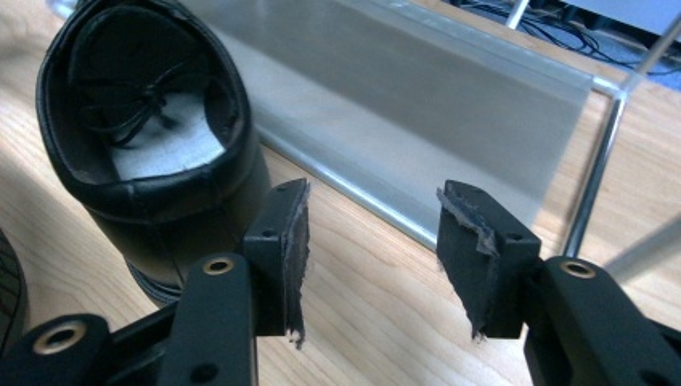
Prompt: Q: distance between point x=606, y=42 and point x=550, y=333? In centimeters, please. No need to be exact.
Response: 208 cm

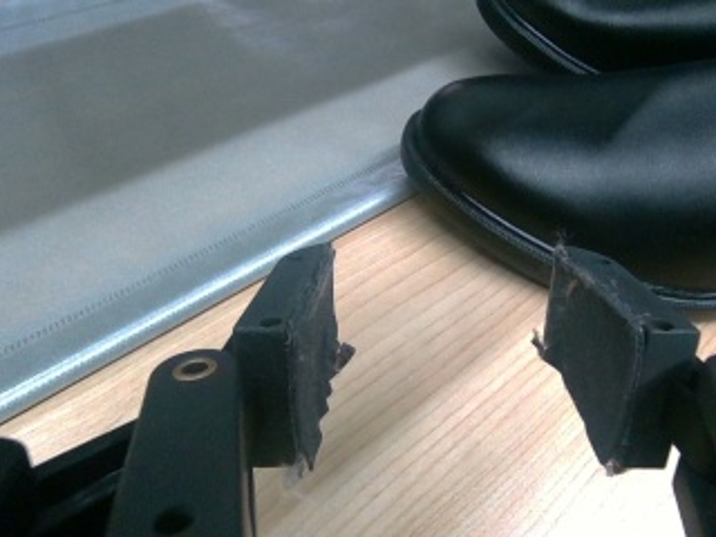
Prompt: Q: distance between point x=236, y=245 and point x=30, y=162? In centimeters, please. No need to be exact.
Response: 12 cm

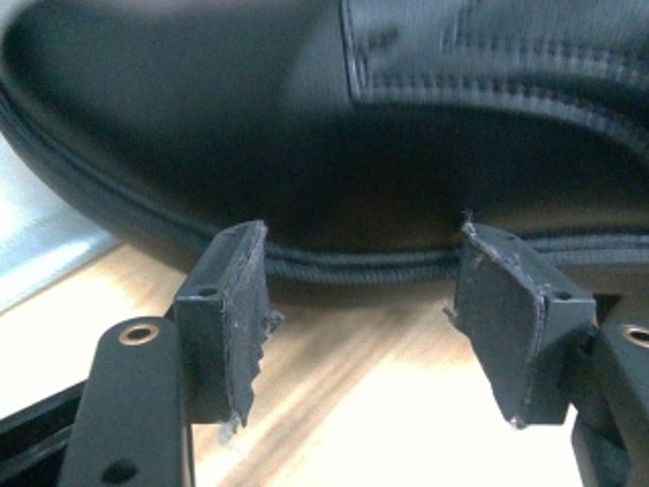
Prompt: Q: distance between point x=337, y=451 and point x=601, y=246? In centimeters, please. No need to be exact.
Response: 10 cm

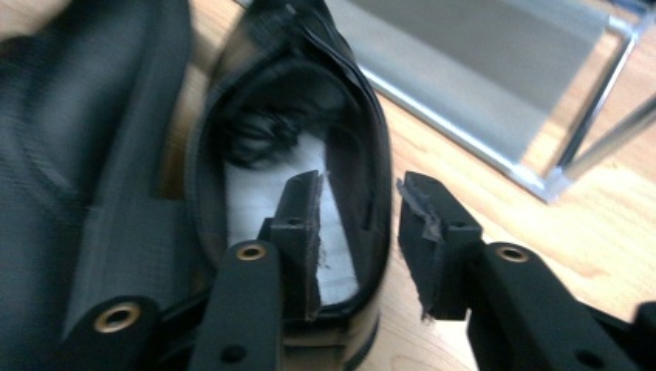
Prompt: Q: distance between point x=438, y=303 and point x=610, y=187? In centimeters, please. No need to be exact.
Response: 25 cm

